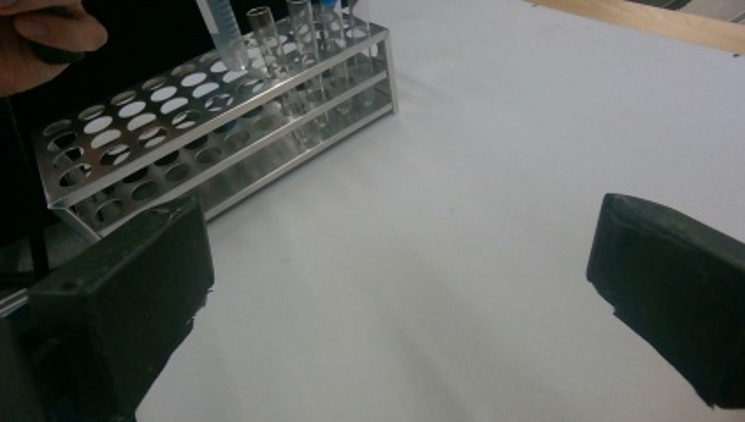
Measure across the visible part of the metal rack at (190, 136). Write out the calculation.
True size ~ 23.8 cm
Edges: (49, 208), (390, 53)
Size in the image = sqrt((390 - 49)**2 + (208 - 53)**2) = 375 px
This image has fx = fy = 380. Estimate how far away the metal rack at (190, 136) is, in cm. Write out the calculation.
Depth = focal length * true size / size in the image = 380 * 23.8 / 375 = 24.1 cm
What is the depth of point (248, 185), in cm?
28.0
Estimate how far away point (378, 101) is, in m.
0.321
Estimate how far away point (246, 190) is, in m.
0.280
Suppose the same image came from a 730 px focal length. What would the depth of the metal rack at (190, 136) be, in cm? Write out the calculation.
Depth = focal length * true size / size in the image = 730 * 23.8 / 375 = 46.3 cm
